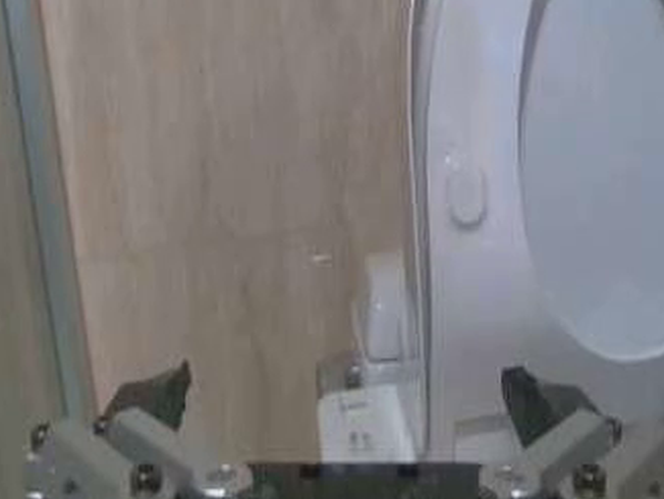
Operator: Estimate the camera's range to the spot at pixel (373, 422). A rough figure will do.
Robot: About 0.69 metres.
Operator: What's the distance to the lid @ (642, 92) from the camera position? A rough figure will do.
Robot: About 0.62 metres.
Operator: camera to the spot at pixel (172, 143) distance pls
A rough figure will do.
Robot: About 0.88 metres.
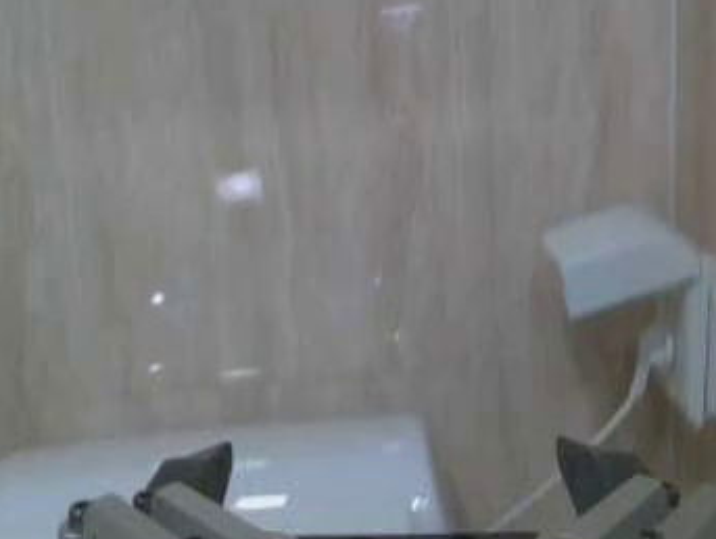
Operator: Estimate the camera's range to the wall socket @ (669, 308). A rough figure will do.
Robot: About 0.60 metres.
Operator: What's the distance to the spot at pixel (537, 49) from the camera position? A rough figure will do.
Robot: About 0.68 metres.
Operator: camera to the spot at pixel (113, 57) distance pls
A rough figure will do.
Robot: About 0.69 metres.
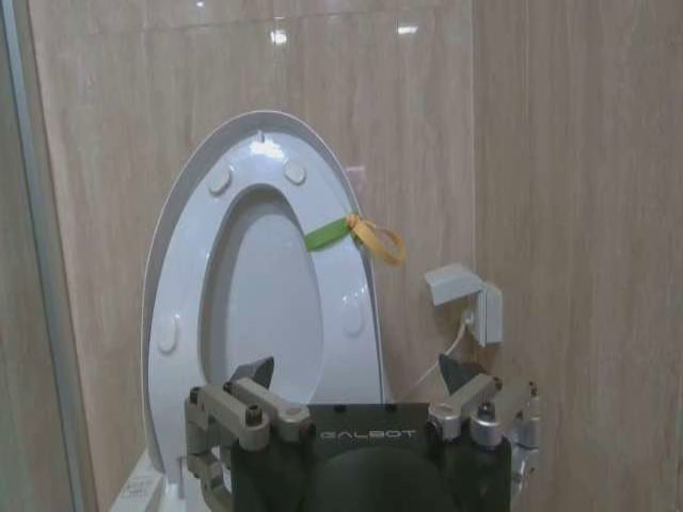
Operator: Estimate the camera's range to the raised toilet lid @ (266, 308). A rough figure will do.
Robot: About 0.62 metres.
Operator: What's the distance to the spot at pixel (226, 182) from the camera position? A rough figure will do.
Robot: About 0.59 metres.
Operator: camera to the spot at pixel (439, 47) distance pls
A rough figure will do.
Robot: About 0.85 metres.
